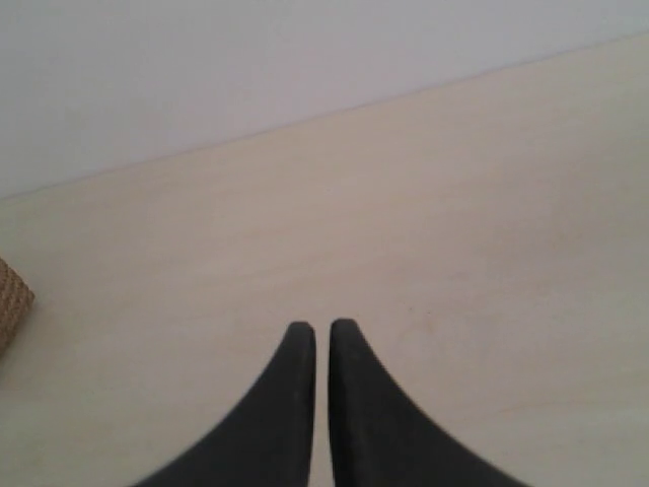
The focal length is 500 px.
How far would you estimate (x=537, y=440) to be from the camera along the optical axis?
0.264 metres

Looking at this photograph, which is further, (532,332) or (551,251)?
(551,251)

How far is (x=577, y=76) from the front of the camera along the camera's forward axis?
22.14 inches

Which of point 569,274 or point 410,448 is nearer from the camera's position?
point 410,448

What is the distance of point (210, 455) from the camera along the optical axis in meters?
0.066

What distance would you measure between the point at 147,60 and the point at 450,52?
0.380m

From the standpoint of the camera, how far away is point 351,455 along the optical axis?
0.067 metres

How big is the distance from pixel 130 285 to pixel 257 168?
0.207 meters

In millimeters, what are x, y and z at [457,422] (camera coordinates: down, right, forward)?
(112, 76, 284)

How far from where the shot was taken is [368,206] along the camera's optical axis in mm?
478

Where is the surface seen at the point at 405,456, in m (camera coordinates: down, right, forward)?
(0.030, 0.011, 0.066)

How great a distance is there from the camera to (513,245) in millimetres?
381

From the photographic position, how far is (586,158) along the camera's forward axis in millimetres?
439

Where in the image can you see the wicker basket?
(12,304)

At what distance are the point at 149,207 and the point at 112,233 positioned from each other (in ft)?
0.175

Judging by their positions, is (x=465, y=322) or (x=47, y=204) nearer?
(x=465, y=322)

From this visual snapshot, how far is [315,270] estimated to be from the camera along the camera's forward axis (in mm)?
427

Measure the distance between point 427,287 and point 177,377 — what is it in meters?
0.198
